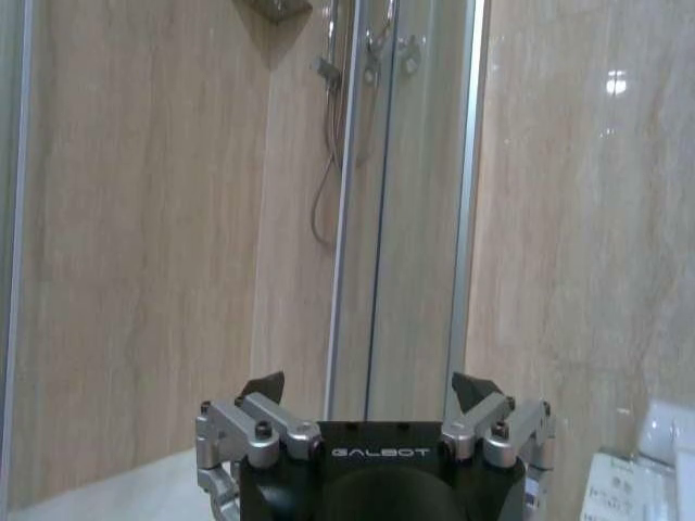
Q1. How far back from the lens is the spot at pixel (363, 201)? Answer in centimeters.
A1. Approximately 64.7 cm

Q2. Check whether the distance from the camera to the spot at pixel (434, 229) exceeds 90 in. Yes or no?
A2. No

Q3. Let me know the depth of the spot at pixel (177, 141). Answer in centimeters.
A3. Approximately 120.8 cm

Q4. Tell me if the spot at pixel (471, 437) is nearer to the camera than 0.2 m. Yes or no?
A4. Yes

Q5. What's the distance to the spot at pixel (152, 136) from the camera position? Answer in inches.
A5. Approximately 45.1 in

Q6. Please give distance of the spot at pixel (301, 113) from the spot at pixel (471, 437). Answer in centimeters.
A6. Approximately 134.2 cm

